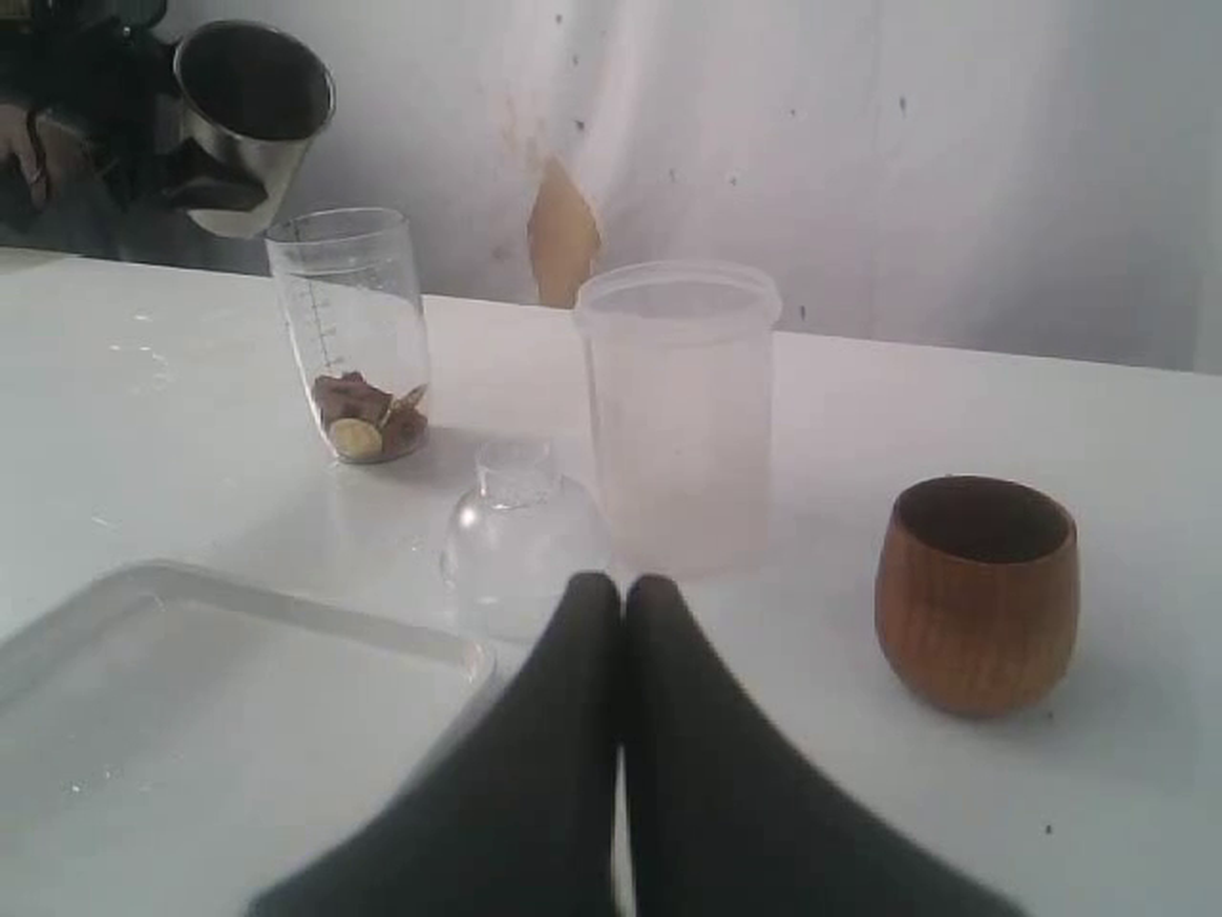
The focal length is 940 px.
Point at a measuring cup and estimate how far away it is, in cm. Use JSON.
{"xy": [354, 333], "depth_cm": 56.2}
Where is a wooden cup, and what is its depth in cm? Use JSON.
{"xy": [978, 595], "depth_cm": 35.0}
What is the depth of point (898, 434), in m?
0.613
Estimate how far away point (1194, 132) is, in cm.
70.3
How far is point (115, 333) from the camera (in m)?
0.925
